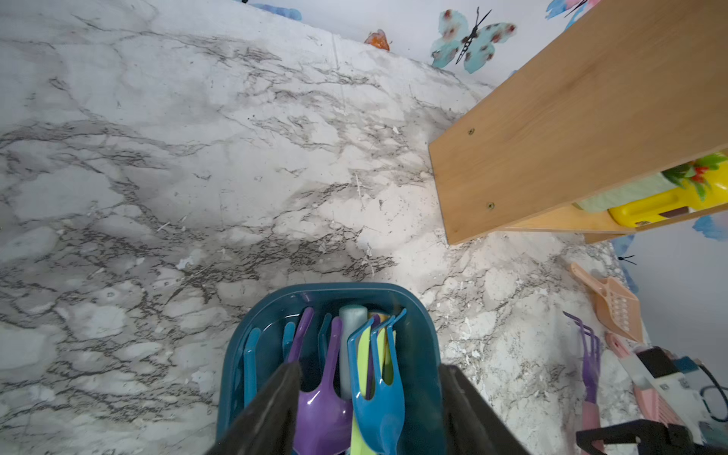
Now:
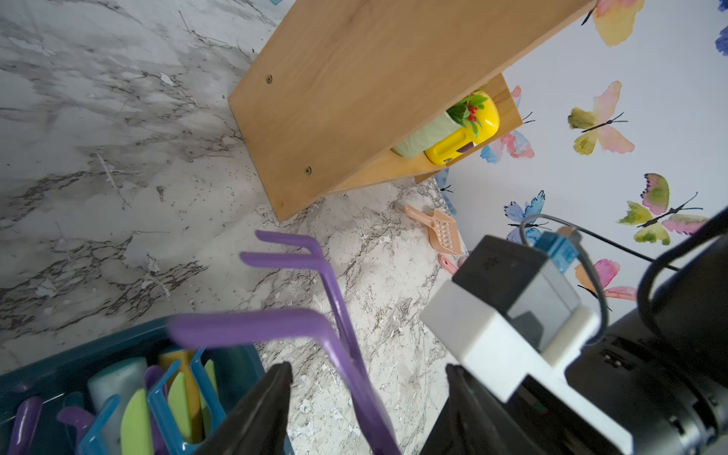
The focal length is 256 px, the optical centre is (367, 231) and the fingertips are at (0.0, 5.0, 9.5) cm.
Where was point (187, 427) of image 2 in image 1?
[381, 370]
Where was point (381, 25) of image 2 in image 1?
[604, 89]
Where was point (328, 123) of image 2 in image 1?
[520, 170]
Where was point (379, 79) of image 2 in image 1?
[591, 134]
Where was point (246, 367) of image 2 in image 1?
[416, 350]
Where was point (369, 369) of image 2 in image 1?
[506, 415]
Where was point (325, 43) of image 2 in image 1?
[536, 105]
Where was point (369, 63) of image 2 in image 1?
[582, 120]
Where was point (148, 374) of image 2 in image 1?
[374, 318]
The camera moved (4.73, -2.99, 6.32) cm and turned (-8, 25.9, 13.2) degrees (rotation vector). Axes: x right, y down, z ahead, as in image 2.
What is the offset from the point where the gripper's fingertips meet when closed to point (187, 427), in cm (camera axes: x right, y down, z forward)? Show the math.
In image 1: (381, 370)
Lens distortion: small
With the camera's turn undone = (381, 370) rotated by (8, -25.9, -13.2) degrees = (292, 339)
Disparity in x = 292 - 187 = 105 px
Pixels from centre = 292 - 367 = -75 px
Depth = (focal length * move right - pixels from centre * move ahead) / disparity = (256 * 4.73 - (-75) * 6.32) / 105 = (1210.88 - (-474)) / 105 = 1684.88 / 105 = 16.0 cm
Right of the camera ~ -11.3 cm
Down from the camera ~ 11.5 cm
Offset = (right, down, depth) - fingertips = (-11.3, 11.5, 16.0) - (0.0, 5.0, 9.5) = (-11.3, 6.5, 6.5) cm
Would the fingertips close on that exact spot? no
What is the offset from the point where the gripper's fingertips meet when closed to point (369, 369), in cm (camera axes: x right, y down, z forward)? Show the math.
In image 1: (506, 415)
Lens distortion: small
With the camera's turn undone = (506, 415) rotated by (8, -25.9, -13.2) degrees = (400, 328)
Disparity in y = 328 - 369 = -41 px
Pixels from centre = 328 - 231 = 97 px
Depth = (focal length * move down - pixels from centre * move ahead) / disparity = (256 * (-2.99) - 97 * 6.32) / (-41) = (-765.44 - 613.04) / (-41) = -1378.48 / (-41) = 33.6 cm
Right of the camera ~ 0.2 cm
Down from the camera ~ 16.8 cm
Offset = (right, down, depth) - fingertips = (0.2, 16.8, 33.6) - (0.0, 5.0, 9.5) = (0.2, 11.8, 24.1) cm
Would the fingertips close on that exact spot? no
